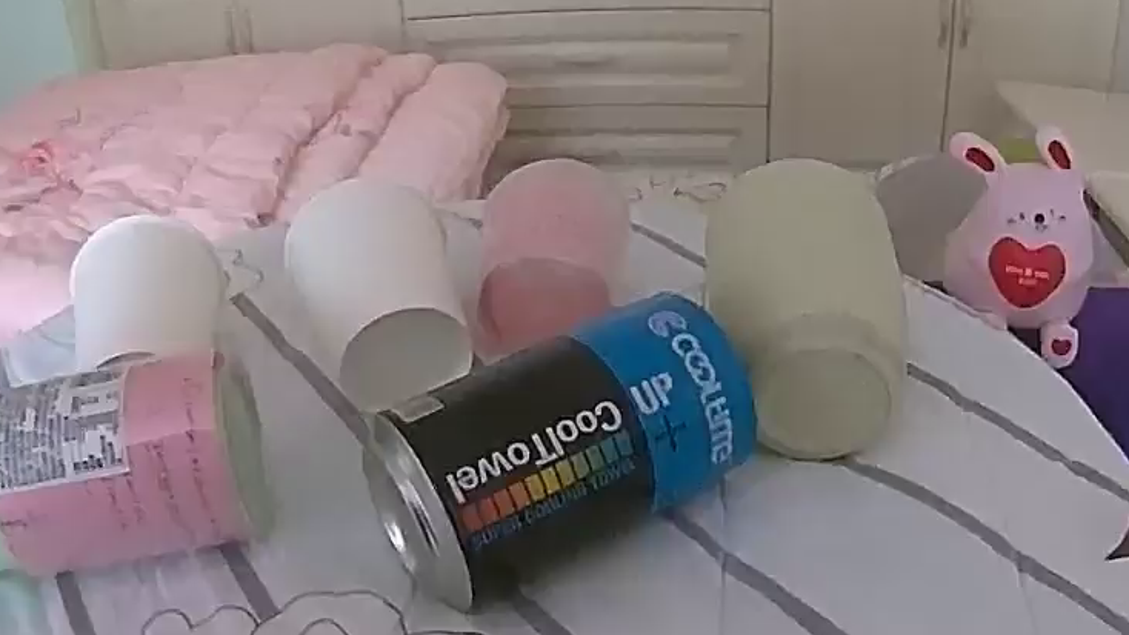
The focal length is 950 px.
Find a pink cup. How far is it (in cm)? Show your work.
Location: (546, 255)
Edges: (482, 251), (624, 269)
Size in pixels = √((624 - 482)² + (269 - 251)²) = 143 px
True size ≈ 5.8 cm
Depth = focal length × true size / size in pixels = 950 × 5.8 / 143 = 38.5 cm
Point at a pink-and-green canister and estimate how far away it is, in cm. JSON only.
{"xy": [85, 463], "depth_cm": 26.3}
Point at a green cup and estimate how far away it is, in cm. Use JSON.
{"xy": [815, 325], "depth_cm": 30.4}
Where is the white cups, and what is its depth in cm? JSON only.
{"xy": [149, 286], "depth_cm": 34.7}
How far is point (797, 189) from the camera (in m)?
0.350
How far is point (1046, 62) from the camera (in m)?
1.834
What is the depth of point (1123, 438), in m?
0.659
